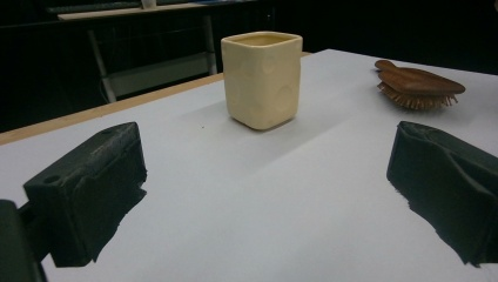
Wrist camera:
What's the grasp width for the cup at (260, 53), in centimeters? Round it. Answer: 10 cm
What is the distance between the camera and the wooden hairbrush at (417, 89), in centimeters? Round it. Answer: 34 cm
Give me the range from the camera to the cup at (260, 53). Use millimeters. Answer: 279 mm
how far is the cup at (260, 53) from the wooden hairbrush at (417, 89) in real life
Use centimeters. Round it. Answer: 22 cm
